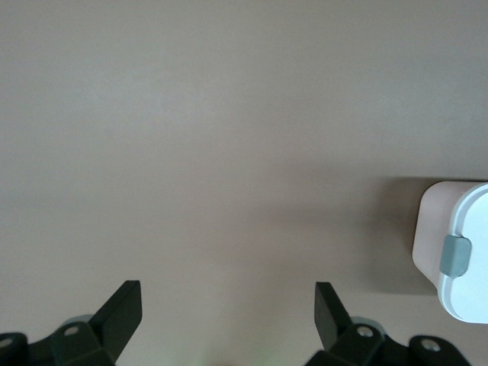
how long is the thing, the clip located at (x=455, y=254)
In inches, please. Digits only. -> 2.6
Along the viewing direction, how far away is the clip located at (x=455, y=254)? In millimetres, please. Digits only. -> 453
